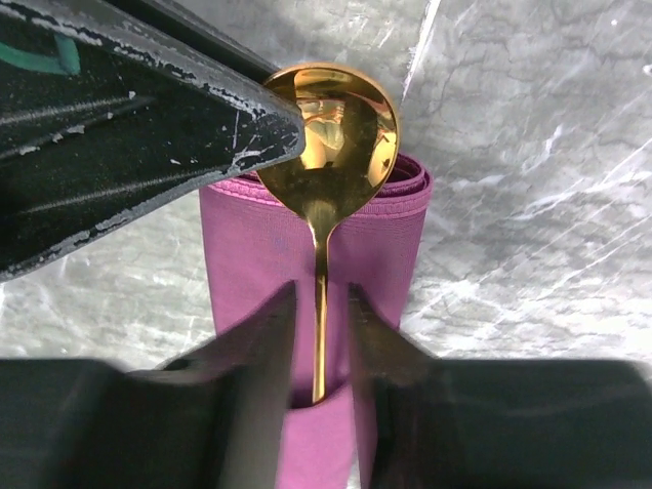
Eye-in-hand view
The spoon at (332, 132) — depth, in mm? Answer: Around 109 mm.
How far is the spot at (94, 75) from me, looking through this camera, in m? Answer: Around 0.07 m.
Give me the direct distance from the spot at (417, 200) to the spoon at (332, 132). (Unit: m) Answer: Around 0.04 m.
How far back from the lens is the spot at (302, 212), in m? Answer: Around 0.12 m.
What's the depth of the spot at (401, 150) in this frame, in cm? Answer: Around 15 cm.
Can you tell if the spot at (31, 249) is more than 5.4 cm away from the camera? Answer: Yes.
